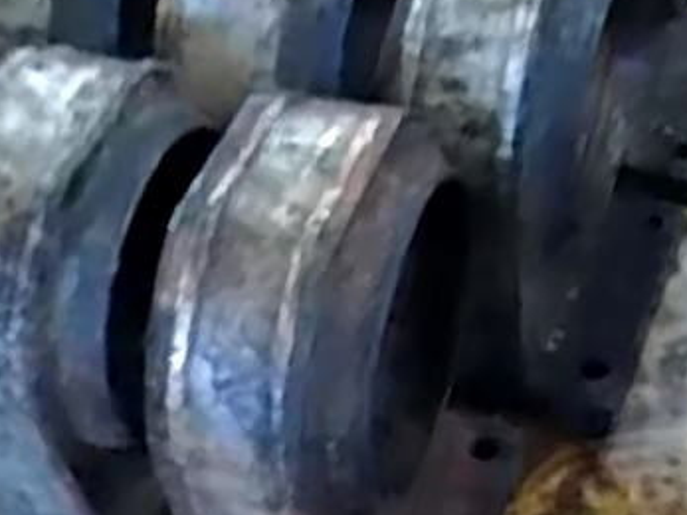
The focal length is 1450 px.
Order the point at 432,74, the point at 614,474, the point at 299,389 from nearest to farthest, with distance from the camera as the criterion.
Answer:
the point at 299,389, the point at 432,74, the point at 614,474

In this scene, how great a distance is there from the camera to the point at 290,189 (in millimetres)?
704

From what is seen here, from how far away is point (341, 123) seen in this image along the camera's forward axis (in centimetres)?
74.7

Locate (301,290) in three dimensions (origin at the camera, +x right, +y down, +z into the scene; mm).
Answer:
(-19, 15, 666)

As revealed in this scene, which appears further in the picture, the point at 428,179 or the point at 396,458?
the point at 396,458

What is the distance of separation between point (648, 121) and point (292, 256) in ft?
2.01

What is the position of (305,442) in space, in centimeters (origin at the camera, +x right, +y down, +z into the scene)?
(-1.8, 8.8, 68.7)

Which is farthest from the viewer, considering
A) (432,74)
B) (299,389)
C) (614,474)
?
(614,474)

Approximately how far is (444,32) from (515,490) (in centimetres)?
31.7

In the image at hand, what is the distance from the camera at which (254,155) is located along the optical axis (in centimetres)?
71.6

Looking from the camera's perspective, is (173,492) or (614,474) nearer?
(173,492)

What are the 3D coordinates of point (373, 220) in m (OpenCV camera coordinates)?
(0.014, -0.017, 0.700)

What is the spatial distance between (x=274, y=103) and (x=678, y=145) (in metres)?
0.55

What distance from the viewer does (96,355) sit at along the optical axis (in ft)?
2.41

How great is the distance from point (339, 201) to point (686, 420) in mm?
419

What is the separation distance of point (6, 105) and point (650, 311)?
52.8 cm

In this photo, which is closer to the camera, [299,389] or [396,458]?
[299,389]

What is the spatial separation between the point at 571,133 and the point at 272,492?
1.069 ft

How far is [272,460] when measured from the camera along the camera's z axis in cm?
69.3

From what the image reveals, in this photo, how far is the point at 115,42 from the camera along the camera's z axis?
3.079 ft

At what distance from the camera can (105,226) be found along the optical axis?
723mm

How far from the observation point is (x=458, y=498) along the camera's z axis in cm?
90.0

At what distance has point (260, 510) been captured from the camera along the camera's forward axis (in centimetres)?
71.9
